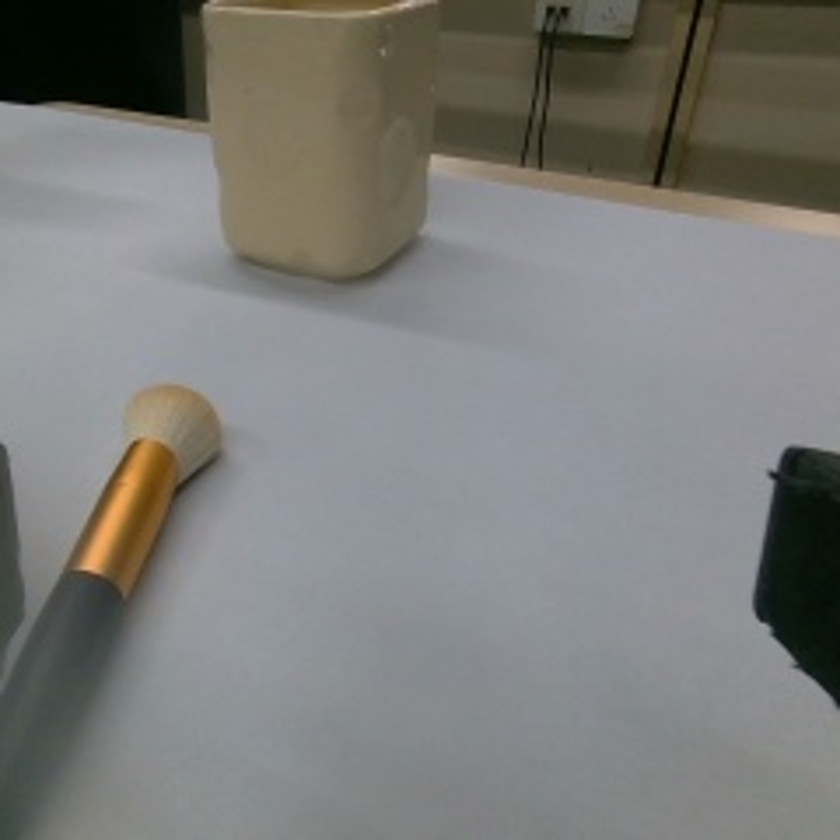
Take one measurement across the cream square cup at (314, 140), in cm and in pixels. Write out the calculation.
Physical size ≈ 9.3 cm
Endpoints: (215, 140), (428, 140)
Size in the image = 428 - 215 = 213 px
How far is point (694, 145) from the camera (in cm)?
137.1
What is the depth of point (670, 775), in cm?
15.2
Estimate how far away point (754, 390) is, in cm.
26.4
